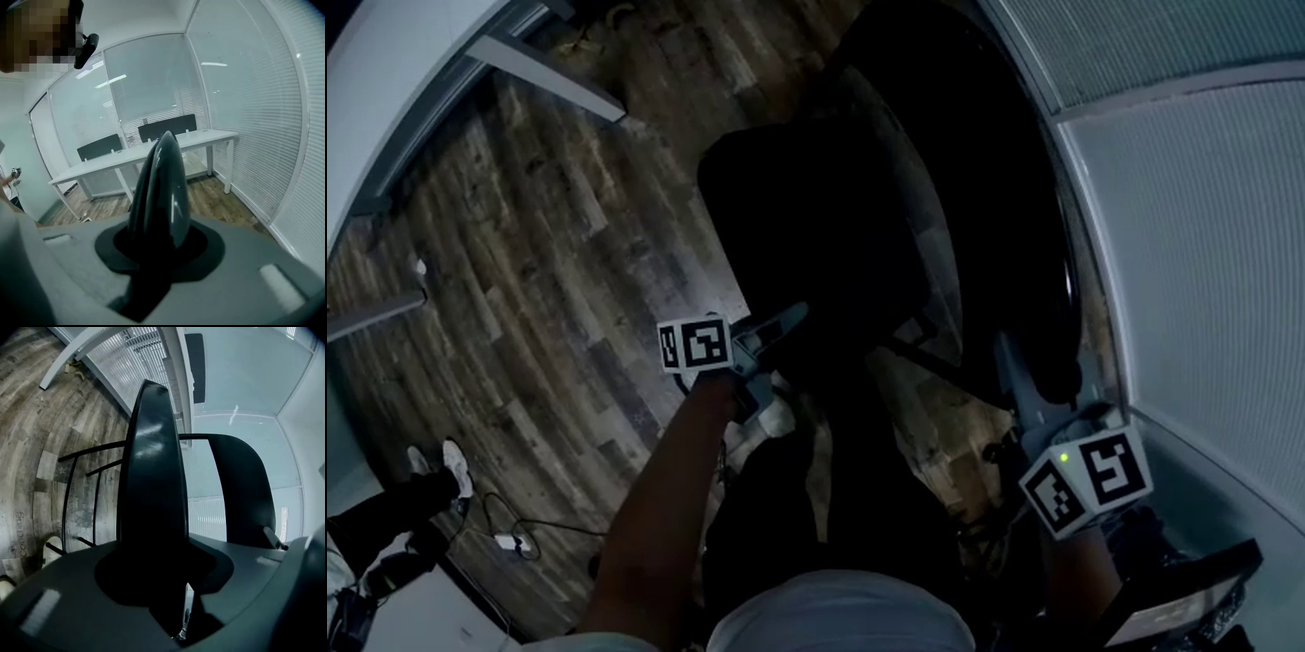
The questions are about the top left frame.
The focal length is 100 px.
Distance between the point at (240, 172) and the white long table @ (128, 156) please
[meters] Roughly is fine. 1.18 m.
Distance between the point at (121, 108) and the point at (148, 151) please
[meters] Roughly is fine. 0.82 m.
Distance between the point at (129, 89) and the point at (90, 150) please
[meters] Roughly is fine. 1.05 m.
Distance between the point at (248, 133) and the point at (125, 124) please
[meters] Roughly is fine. 1.41 m.
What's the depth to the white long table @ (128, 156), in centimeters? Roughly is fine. 87 cm.
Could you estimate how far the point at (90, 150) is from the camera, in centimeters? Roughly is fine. 127 cm.
